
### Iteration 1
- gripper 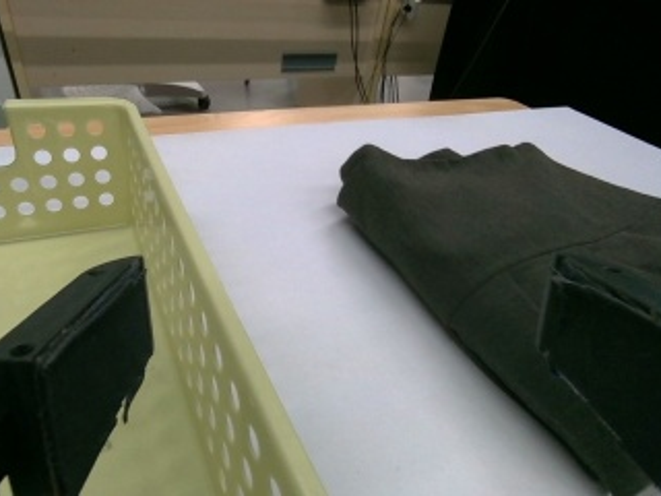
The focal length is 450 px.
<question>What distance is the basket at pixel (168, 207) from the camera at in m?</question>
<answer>About 0.178 m.</answer>
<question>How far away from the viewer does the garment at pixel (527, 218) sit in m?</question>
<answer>About 0.301 m.</answer>
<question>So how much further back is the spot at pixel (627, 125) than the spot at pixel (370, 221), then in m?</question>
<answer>About 0.862 m.</answer>
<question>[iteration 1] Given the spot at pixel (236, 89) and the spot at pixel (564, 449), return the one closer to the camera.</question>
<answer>The spot at pixel (564, 449).</answer>
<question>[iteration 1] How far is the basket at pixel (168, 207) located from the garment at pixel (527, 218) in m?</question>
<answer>About 0.229 m.</answer>

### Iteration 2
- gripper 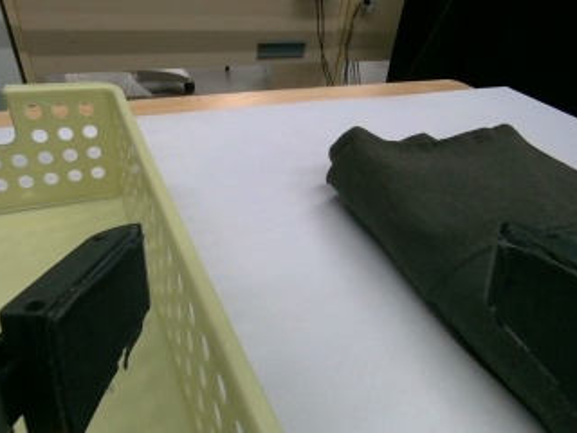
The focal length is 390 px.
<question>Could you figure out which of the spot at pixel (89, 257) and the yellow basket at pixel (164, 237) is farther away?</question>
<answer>The yellow basket at pixel (164, 237).</answer>
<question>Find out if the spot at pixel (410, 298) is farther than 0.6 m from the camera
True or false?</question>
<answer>False.</answer>
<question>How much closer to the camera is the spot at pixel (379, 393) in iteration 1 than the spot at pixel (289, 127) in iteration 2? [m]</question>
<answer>0.210 m.</answer>
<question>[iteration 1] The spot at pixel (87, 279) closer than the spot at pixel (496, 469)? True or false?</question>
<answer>True.</answer>

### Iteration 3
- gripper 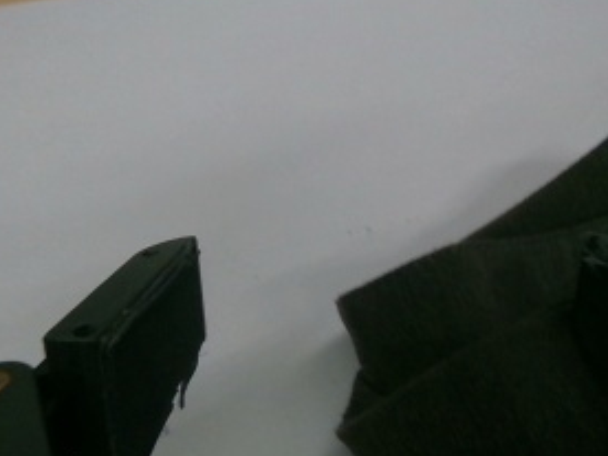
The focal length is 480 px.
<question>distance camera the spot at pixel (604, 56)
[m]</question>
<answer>About 0.230 m.</answer>

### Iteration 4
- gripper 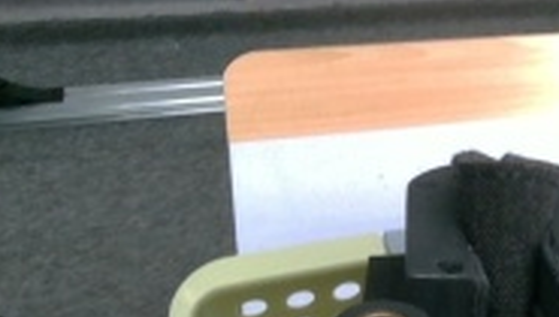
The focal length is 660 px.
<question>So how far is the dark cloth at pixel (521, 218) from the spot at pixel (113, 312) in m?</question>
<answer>About 0.958 m.</answer>
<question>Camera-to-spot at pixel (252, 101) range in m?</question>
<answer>About 0.406 m.</answer>
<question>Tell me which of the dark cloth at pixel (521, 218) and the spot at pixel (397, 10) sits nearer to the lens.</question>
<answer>The dark cloth at pixel (521, 218).</answer>
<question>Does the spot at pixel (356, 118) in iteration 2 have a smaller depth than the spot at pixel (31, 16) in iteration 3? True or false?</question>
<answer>False.</answer>
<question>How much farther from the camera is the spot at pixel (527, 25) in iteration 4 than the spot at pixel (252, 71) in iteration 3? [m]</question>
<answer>1.197 m.</answer>
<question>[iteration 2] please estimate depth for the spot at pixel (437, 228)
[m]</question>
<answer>About 0.244 m.</answer>
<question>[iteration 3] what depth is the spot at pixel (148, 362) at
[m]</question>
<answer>About 0.076 m.</answer>
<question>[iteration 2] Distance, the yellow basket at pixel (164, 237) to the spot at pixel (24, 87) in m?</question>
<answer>About 0.164 m.</answer>
